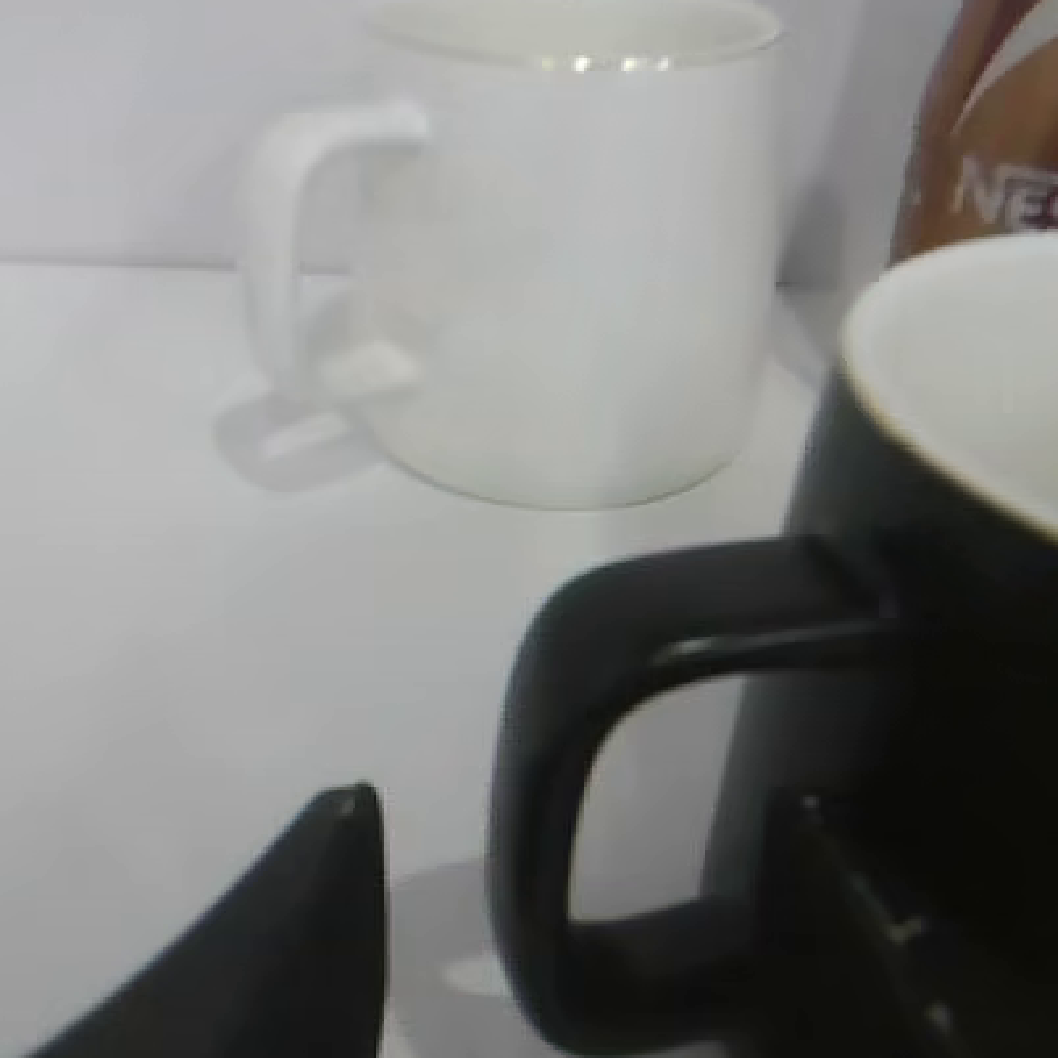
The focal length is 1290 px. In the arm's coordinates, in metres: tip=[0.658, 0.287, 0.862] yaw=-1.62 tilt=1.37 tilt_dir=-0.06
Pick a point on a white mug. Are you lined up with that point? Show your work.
White mug: at (561, 130)
Spot straight below the gripper: (571, 915)
Error right in the image ≈ -0.002 m
Error up in the image ≈ 0.143 m
Image right, in the arm's axes = (cos(yaw), sin(yaw)) = (cos(-1.62), sin(-1.62)) = (-0.049, -0.999)
Image up, in the arm's axes = (-sin(yaw), cos(yaw)) = (0.999, -0.049)
Move = error right × image right + error up × image up = -0.002 × (-0.049, -0.999) + 0.143 × (0.999, -0.049) = (0.143, -0.005) m
Goal = tip + move = (0.658, 0.287) + (0.143, -0.005) = (0.801, 0.282) m
Length of the move = √(0.143² + (-0.005)²) = 0.143 m
Lined up (within 0.02 m)? 0.143 ≥ 0.02, so no
